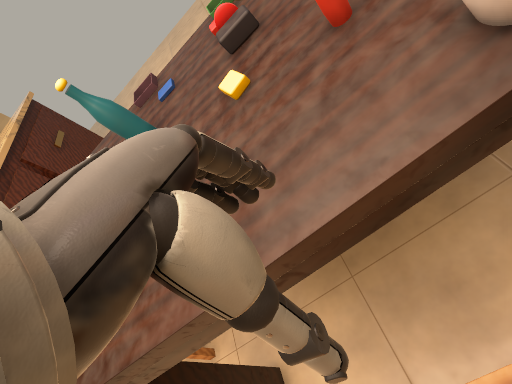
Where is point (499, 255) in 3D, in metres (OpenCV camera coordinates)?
(0.692, 0.181, 0.891)

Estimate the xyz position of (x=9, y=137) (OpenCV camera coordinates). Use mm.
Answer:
(-1867, -413, 2373)

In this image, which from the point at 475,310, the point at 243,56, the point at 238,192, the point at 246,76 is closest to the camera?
the point at 238,192

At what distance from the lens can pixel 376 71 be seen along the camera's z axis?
1.491ft

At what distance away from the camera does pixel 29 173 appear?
91.19 inches

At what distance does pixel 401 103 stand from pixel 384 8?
0.201 m

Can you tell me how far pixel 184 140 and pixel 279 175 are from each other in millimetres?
396

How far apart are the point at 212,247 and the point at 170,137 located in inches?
1.62

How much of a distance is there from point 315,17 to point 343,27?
0.095 metres

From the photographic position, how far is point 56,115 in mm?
2952

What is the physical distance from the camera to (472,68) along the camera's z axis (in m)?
0.362

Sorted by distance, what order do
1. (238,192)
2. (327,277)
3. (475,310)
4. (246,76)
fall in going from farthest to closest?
1. (327,277)
2. (475,310)
3. (246,76)
4. (238,192)

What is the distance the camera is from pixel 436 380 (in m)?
0.867

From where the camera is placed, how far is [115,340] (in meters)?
0.598

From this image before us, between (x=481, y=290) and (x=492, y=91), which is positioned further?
(x=481, y=290)

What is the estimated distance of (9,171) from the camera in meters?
2.248

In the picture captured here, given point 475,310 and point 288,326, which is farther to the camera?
point 475,310

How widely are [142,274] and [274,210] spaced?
1.341ft

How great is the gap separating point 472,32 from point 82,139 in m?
3.284

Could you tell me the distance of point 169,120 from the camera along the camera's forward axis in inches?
34.16

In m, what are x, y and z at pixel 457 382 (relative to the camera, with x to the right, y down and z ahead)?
(0.538, 0.509, 0.837)

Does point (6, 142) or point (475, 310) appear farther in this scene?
point (6, 142)

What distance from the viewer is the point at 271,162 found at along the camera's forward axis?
520mm
